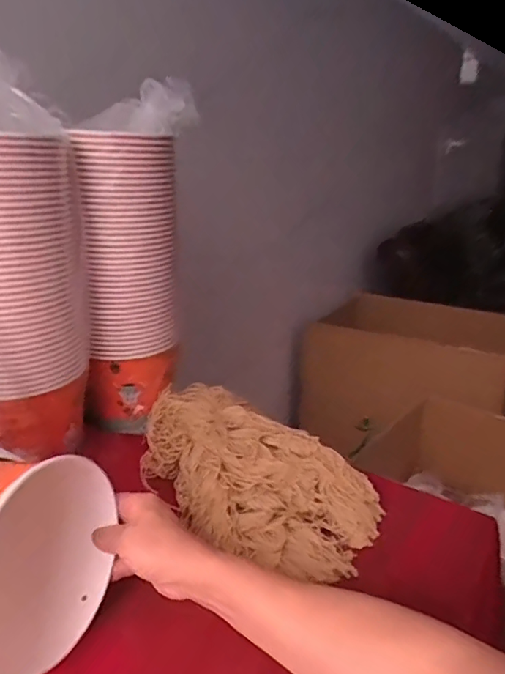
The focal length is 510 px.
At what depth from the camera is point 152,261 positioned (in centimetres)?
70.3

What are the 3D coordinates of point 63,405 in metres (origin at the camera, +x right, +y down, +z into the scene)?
(-0.253, 0.091, 0.685)

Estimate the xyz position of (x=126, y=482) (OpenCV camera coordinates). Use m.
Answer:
(-0.192, 0.221, 0.779)

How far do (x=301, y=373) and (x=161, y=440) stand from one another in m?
1.301

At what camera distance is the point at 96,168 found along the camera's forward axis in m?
0.644

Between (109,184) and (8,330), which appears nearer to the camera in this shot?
(8,330)

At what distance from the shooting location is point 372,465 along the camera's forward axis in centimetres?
133.4

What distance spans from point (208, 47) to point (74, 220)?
1.031 ft

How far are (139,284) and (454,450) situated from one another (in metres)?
0.928

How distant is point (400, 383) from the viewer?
1.684 metres

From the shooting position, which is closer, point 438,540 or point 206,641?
point 206,641

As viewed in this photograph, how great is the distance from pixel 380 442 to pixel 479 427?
9.22 inches

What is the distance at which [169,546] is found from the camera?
1.413 feet

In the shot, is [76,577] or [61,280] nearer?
[76,577]

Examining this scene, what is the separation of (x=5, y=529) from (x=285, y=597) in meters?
0.291

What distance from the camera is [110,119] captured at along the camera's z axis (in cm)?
75.4

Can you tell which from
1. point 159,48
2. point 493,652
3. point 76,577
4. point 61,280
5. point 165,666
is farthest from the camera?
point 159,48

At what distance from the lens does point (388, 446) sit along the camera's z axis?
1289 mm

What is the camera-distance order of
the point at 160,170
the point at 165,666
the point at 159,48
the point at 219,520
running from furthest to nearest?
1. the point at 159,48
2. the point at 160,170
3. the point at 219,520
4. the point at 165,666

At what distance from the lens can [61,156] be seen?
600 millimetres

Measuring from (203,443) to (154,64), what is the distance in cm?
55.8

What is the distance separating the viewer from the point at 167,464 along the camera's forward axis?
2.179 ft

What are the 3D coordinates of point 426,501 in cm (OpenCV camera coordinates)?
(21.9, 20.7, 64.5)
